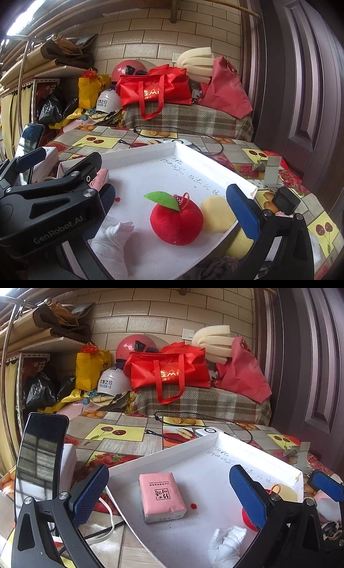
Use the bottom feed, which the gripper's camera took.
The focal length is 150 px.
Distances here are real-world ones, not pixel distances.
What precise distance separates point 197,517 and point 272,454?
350 mm

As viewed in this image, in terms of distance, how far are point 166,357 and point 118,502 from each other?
0.620 m

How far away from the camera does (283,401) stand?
0.663 m

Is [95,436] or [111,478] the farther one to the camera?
[95,436]

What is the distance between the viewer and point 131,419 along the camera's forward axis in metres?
0.510

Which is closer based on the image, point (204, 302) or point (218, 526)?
point (218, 526)

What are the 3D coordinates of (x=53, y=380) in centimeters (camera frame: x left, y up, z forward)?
(73.1, 29.4, 64.6)

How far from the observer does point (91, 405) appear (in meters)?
0.661

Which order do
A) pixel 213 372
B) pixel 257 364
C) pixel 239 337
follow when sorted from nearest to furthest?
pixel 239 337, pixel 257 364, pixel 213 372

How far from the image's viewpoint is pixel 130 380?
74.2 cm

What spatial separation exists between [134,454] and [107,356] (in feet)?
2.468

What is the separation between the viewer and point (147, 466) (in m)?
0.230

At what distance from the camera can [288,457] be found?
0.356m

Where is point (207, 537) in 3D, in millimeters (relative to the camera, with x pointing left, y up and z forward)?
(-44, -135, 140)

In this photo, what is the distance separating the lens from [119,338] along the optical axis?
0.829 m

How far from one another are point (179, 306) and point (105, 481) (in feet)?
3.724

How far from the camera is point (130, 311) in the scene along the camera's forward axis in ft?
2.496

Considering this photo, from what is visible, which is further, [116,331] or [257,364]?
[116,331]

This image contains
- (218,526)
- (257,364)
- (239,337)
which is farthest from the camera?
(257,364)

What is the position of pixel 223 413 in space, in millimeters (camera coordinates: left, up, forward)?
(-256, 74, 693)

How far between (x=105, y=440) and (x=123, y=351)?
1.839 ft

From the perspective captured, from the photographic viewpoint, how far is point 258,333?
72.1cm

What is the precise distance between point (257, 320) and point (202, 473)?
43.83 inches
